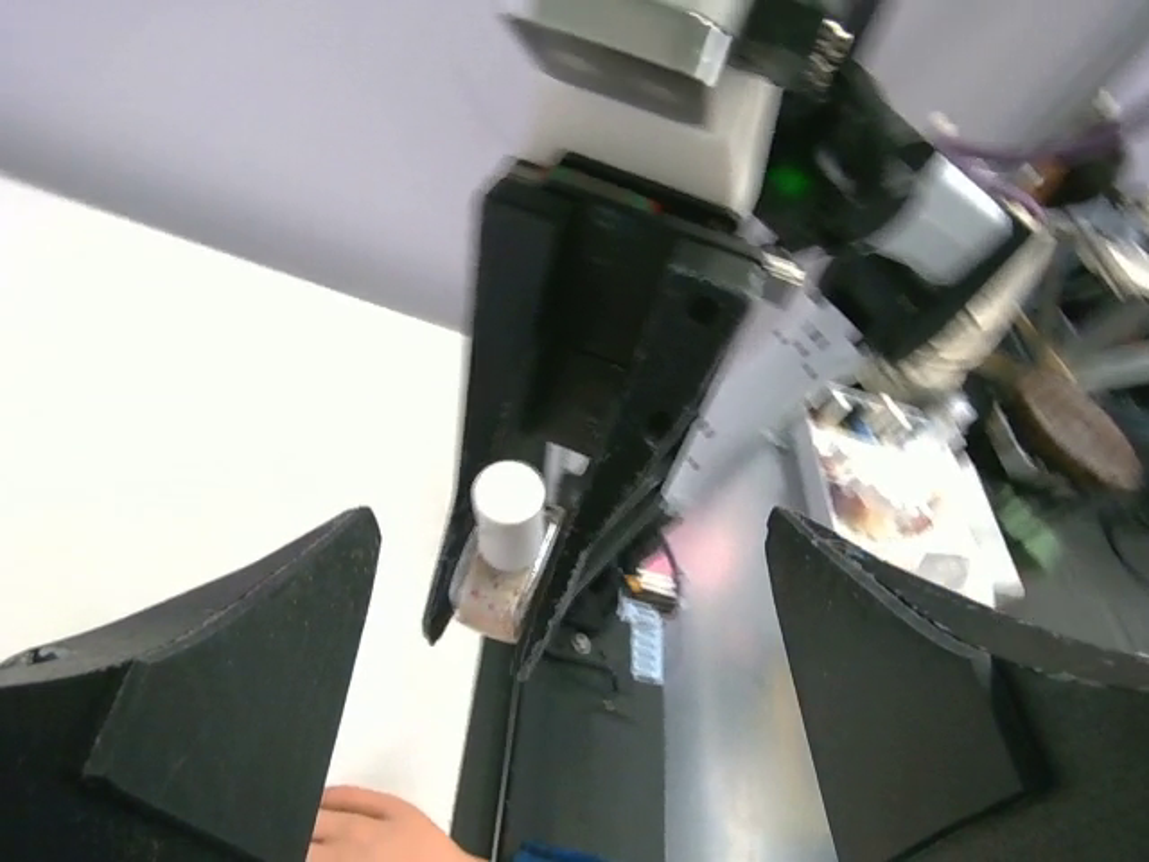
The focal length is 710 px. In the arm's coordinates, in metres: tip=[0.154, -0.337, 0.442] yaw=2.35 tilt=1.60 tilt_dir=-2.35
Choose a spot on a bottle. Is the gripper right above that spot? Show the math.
Bottle: at (499, 548)
Going straight down, the gripper lands at: (499, 623)
Offset right in the picture ≈ -0.008 m
Offset up in the picture ≈ 0.008 m
Picture right, in the arm's axes = (cos(yaw), sin(yaw)) = (cos(2.35), sin(2.35)) = (-0.703, 0.711)
Picture up, in the arm's axes = (-sin(yaw), cos(yaw)) = (-0.711, -0.703)
Move = offset right * picture right + offset up * picture up = -0.008 * (-0.703, 0.711) + 0.008 * (-0.711, -0.703) = (0.000, -0.011) m
New position = tip + move = (0.154, -0.337) + (0.000, -0.011) = (0.154, -0.348) m
Length of the move = sqrt(0.000^2 + (-0.011)^2) = 0.011 m
Lined up (within 0.02 m)? 0.011 < 0.02, so yes
